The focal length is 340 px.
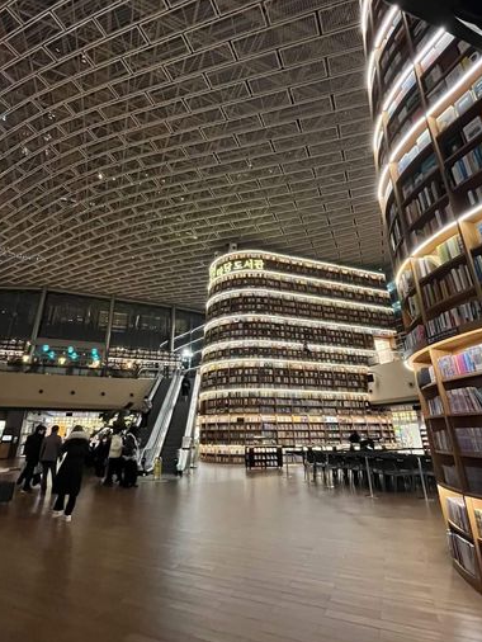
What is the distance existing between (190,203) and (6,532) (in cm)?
1486

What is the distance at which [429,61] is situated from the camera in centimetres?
351

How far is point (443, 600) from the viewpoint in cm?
257

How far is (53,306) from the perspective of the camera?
993 inches

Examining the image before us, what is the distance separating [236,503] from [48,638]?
4405mm

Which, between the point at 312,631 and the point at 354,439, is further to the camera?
the point at 354,439

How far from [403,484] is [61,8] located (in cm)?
1444

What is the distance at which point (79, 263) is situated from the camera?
71.3 feet

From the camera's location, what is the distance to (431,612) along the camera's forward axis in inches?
94.7

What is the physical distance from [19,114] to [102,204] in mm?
4837

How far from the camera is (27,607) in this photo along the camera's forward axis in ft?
7.56

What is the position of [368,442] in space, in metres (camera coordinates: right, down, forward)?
(4.10, 3.90, 11.30)

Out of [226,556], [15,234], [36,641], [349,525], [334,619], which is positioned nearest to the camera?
[36,641]

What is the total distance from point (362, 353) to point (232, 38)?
14.9m

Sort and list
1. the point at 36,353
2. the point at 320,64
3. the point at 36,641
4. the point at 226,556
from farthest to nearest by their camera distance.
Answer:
the point at 36,353 > the point at 320,64 > the point at 226,556 > the point at 36,641

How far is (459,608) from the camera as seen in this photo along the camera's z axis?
245 centimetres

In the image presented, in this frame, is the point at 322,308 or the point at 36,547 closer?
the point at 36,547

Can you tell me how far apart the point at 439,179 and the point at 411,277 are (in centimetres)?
97

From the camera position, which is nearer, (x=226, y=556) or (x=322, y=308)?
(x=226, y=556)

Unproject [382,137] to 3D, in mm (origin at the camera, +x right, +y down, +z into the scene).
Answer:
(1800, -2349, 4338)

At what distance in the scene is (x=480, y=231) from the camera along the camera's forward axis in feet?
9.70

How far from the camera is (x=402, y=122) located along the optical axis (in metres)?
3.80

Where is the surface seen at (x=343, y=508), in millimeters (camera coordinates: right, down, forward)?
(1644, 3028, 5693)
